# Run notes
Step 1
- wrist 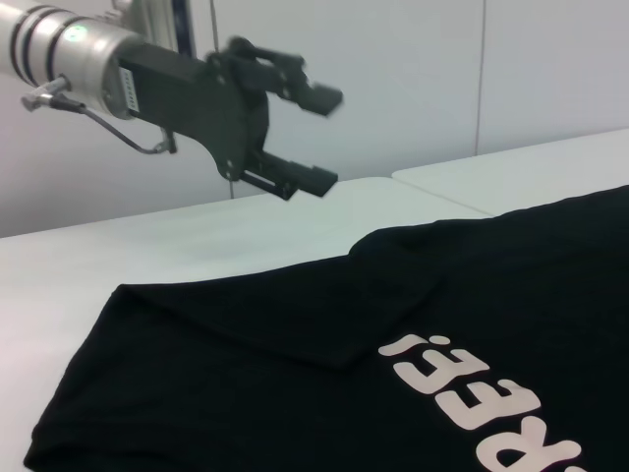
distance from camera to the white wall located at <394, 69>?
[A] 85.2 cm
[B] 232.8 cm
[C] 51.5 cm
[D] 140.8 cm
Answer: [A] 85.2 cm
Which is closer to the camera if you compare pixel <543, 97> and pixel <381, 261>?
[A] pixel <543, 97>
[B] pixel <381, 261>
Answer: [B] pixel <381, 261>
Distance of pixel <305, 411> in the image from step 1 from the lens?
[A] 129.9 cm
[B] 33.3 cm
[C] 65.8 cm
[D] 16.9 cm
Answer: [B] 33.3 cm
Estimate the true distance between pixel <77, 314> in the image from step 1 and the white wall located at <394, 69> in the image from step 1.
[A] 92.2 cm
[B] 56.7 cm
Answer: [B] 56.7 cm
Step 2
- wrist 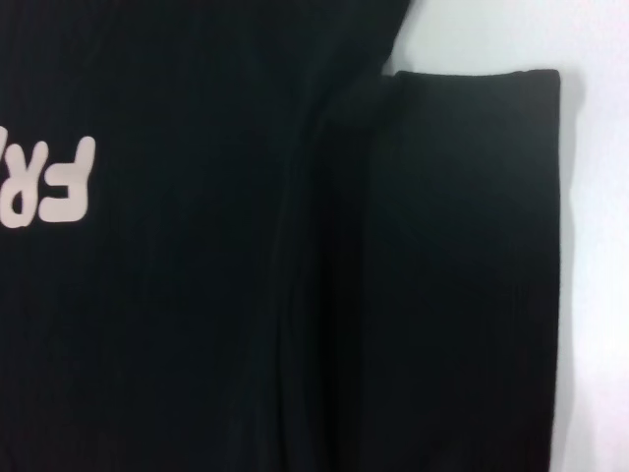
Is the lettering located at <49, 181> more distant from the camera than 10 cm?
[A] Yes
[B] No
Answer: [A] Yes
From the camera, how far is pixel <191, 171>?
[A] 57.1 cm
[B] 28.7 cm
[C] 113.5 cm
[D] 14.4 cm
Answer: [B] 28.7 cm
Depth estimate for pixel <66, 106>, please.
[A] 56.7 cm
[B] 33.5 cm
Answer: [B] 33.5 cm
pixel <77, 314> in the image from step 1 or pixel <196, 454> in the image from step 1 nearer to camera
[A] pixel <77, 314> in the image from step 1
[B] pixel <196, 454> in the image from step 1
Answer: [B] pixel <196, 454> in the image from step 1
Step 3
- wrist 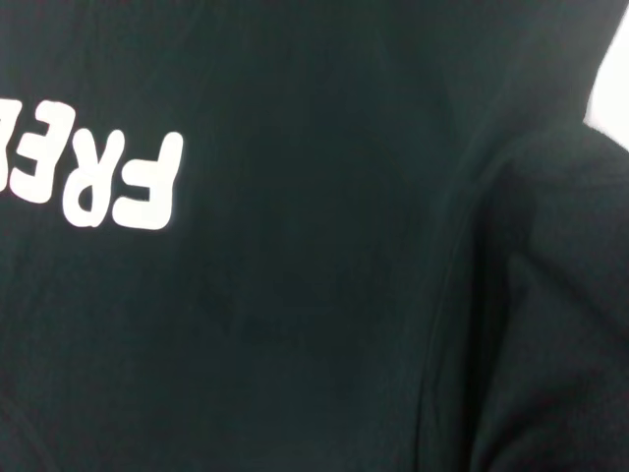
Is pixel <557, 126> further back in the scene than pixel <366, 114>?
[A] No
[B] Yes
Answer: [A] No
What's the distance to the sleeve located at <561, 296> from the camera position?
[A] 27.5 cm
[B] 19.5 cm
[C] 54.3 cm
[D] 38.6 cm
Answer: [B] 19.5 cm
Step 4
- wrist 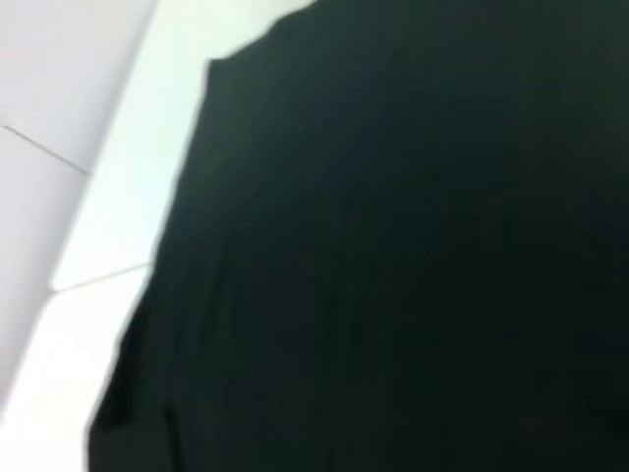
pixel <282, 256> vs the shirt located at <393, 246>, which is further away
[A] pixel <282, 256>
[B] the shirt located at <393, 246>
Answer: [A] pixel <282, 256>
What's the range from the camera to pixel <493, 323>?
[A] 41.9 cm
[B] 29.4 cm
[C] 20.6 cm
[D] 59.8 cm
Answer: [B] 29.4 cm
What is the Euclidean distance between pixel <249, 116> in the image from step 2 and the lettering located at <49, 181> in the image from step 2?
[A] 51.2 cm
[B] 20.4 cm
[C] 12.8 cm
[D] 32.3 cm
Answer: [C] 12.8 cm
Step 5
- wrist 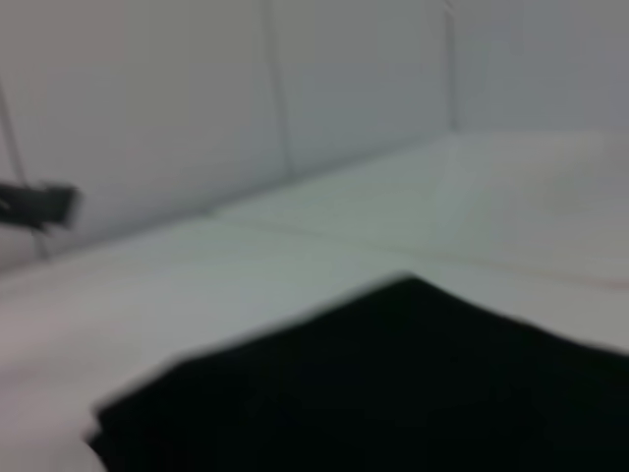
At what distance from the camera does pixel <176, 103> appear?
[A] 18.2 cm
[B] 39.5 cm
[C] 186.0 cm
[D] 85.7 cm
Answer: [D] 85.7 cm
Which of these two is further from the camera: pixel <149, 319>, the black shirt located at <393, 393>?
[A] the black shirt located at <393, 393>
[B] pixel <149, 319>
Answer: [B] pixel <149, 319>
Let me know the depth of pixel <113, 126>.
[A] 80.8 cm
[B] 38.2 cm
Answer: [A] 80.8 cm
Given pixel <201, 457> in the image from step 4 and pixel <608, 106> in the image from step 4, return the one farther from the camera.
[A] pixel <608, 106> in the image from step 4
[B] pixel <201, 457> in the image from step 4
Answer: [B] pixel <201, 457> in the image from step 4
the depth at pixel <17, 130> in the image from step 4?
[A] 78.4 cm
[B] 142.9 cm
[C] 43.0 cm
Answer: [A] 78.4 cm
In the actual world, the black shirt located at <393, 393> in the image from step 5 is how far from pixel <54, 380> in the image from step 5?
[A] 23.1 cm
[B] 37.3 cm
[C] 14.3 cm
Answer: [A] 23.1 cm
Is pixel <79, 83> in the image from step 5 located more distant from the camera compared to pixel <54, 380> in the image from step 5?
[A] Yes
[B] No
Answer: [A] Yes
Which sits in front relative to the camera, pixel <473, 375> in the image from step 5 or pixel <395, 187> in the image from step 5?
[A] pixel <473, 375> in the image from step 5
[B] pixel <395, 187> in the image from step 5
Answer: [A] pixel <473, 375> in the image from step 5
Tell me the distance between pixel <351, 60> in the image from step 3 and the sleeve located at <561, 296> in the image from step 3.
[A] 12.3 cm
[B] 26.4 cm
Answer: [A] 12.3 cm
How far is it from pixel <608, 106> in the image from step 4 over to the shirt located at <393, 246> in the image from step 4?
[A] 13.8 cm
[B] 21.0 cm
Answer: [A] 13.8 cm
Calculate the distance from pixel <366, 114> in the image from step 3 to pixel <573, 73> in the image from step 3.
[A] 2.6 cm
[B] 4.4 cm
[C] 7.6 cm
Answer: [C] 7.6 cm
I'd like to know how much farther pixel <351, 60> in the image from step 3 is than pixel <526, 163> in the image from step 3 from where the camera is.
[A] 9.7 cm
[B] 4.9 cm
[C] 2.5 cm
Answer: [B] 4.9 cm
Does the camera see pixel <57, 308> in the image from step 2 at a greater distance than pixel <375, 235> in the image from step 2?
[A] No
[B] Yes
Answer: [B] Yes
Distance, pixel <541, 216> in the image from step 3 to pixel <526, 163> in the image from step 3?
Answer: 1.9 cm
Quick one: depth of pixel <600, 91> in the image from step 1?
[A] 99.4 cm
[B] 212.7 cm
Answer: [A] 99.4 cm
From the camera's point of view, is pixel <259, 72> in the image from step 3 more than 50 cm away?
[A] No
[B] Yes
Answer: [A] No
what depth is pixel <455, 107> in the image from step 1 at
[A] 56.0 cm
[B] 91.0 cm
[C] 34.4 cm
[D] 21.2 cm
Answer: [B] 91.0 cm
